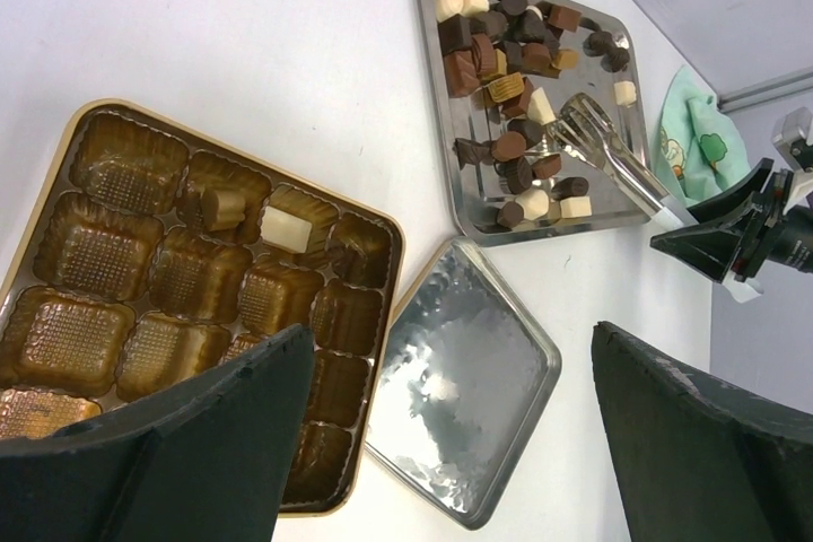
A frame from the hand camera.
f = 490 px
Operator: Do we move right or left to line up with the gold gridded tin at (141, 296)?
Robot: left
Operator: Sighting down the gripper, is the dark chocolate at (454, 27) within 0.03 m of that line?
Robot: No
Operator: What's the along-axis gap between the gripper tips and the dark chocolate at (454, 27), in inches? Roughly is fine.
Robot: 14 in.
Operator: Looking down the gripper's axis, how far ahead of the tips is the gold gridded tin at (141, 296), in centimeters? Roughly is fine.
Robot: Still 7 cm.
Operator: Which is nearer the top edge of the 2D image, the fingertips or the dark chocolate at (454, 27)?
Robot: The dark chocolate at (454, 27) is closer to the top edge than the fingertips.
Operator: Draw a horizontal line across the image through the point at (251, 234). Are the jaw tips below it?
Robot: Yes.
